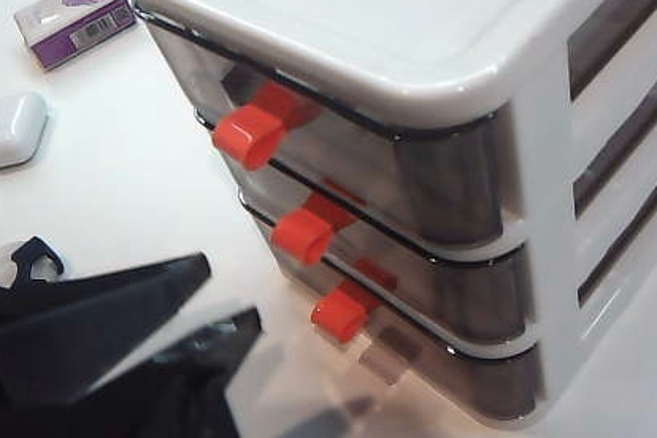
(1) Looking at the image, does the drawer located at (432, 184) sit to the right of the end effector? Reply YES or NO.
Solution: YES.
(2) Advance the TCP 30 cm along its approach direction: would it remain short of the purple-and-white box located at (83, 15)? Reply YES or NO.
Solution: YES.
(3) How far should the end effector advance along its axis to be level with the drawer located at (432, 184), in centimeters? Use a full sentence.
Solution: The along-axis distance from the fingertips to the drawer located at (432, 184) works out to 7.3 cm.
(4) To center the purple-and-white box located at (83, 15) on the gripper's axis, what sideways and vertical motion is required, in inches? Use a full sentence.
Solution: In the gripper's own frame, pointing the fingers straight at the purple-and-white box located at (83, 15) calls for a shift of 5.0 in left and 4.4 in down.
